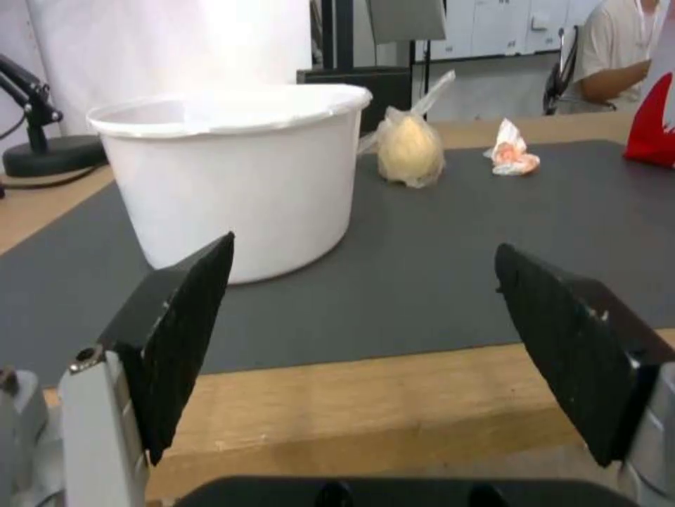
Question: Okay, the takeout bag located at (654, 128) versus the surface at (396, 372): which one's closer to the camera?
Answer: the surface at (396, 372)

Question: How far does the surface at (69, 29) lie from the point of view of this shot?
Answer: 68 centimetres

Question: Compute the norm of the vector from the surface at (396, 372) to the surface at (627, 223).
Answer: 27 centimetres

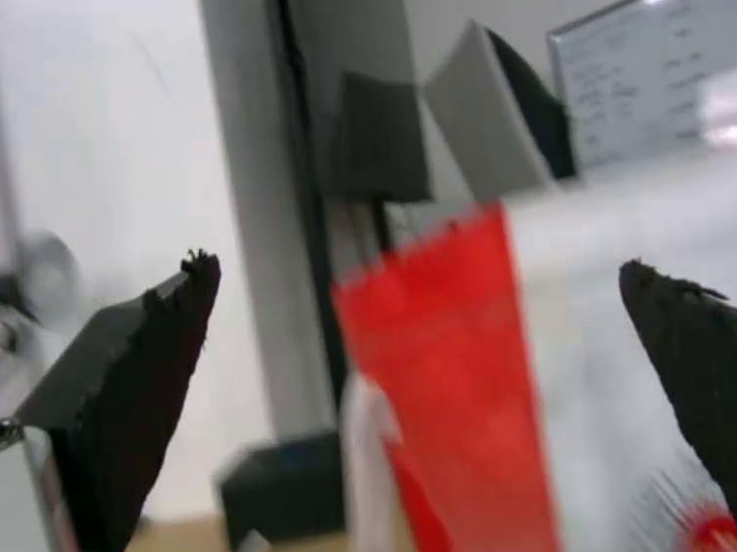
Question: Okay, the surface at (296, 194) versus the surface at (144, 60): which one's closer to the camera?
Answer: the surface at (144, 60)

Question: How far does the surface at (297, 308) lie from the point of view of this shot?
Answer: 105 centimetres

Question: Compute the norm of the vector from the surface at (304, 467) to the surface at (267, 405).
Answer: 23 centimetres

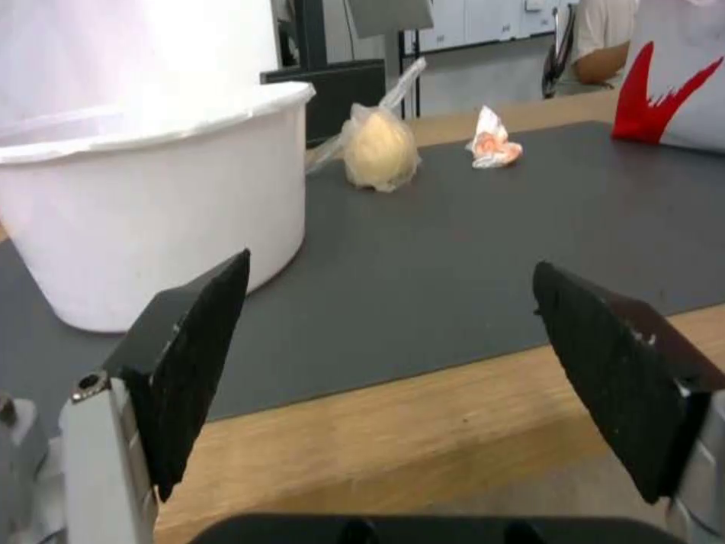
Question: Okay, the surface at (233, 478) versus the surface at (190, 187): which one's closer to the camera?
Answer: the surface at (233, 478)

Question: How far does the white bowl located at (148, 218) lie from the point of view of this shot?
Answer: 19 centimetres

Question: Compute the norm of the vector from the surface at (233, 478) to the white bowl located at (148, 218).
Answer: 11 centimetres

